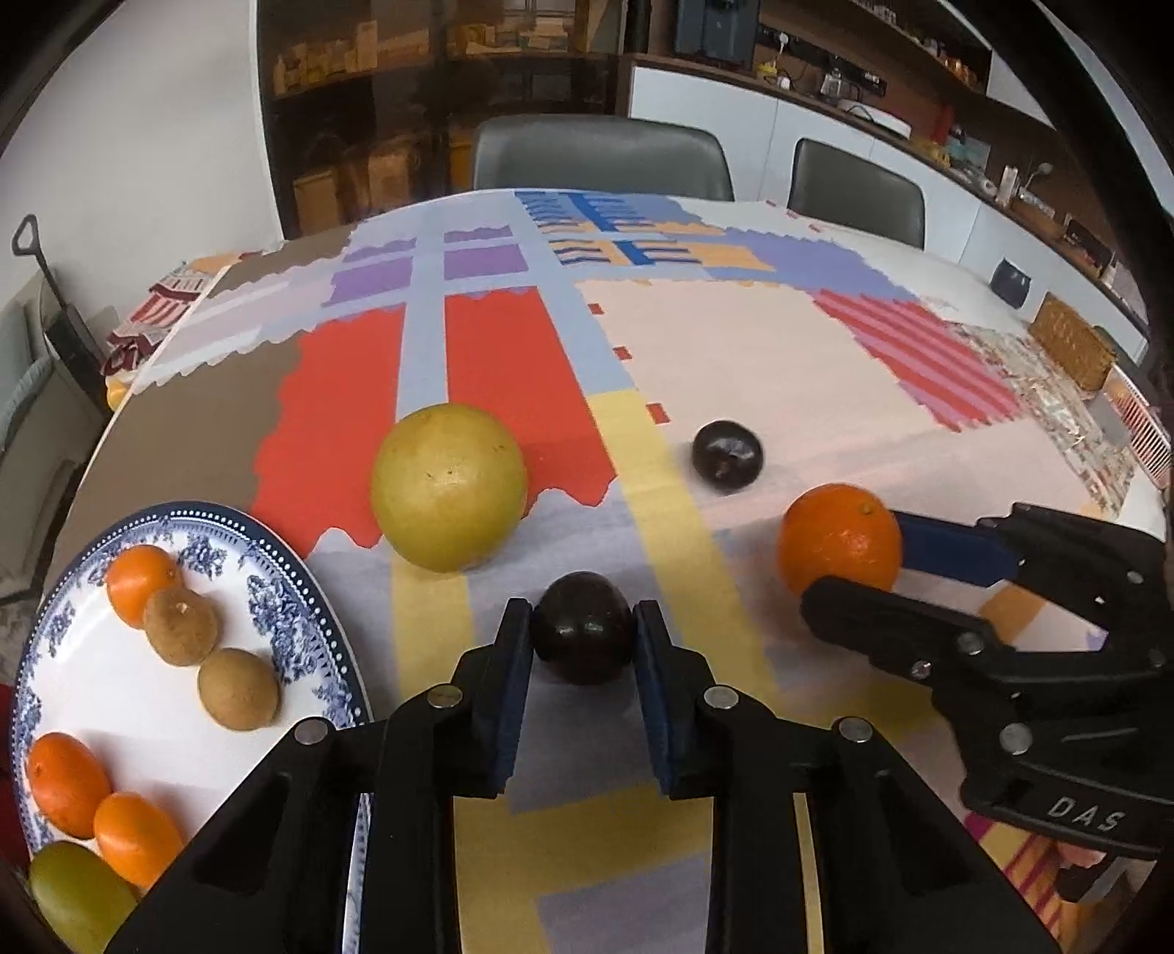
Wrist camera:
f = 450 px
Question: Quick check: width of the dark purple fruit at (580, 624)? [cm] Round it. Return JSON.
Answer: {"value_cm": 3}

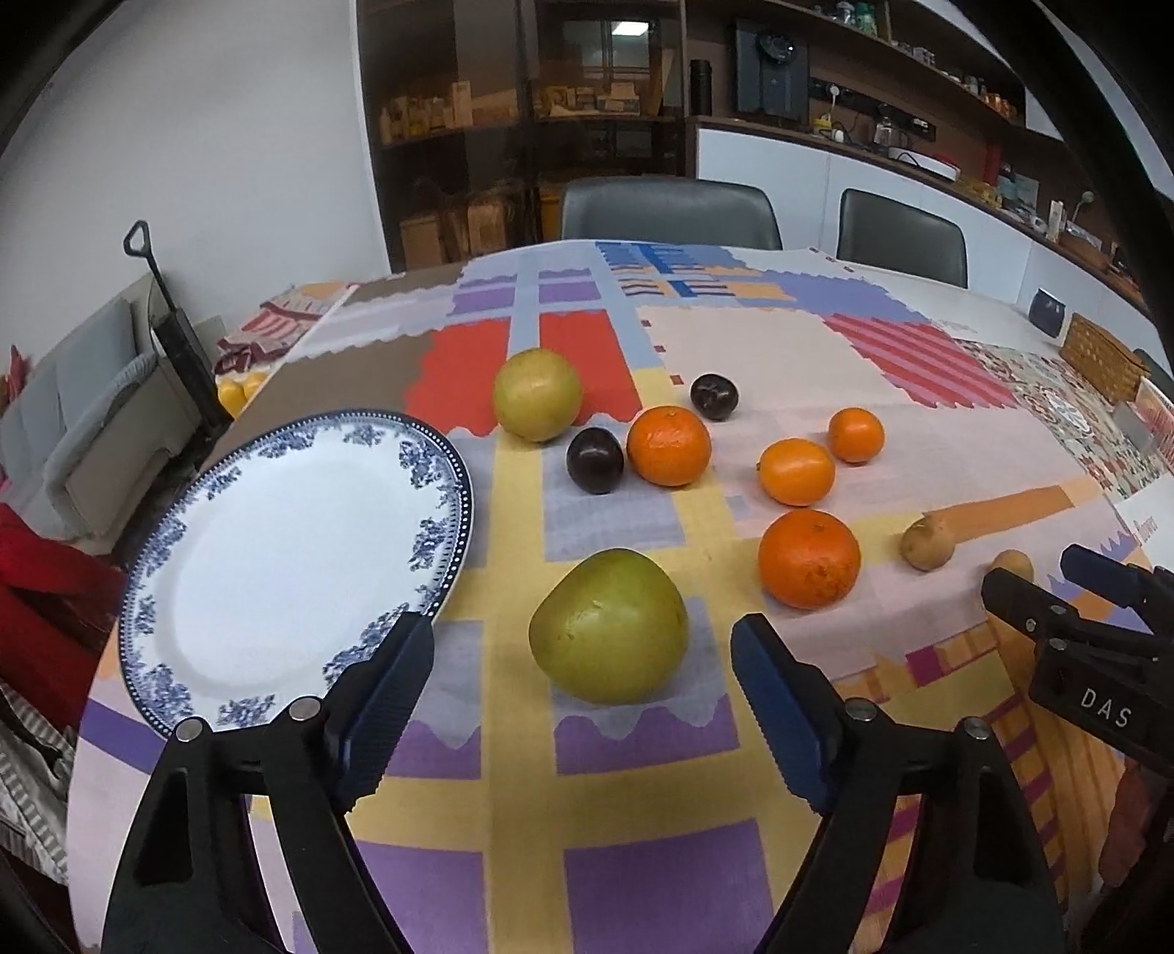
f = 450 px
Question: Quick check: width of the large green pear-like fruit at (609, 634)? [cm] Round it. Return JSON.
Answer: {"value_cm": 5}

